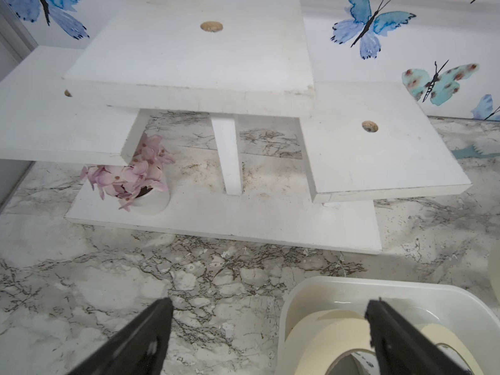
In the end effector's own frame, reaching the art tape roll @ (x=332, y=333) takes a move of 1.9 in right, 3.1 in down and 1.4 in forward.
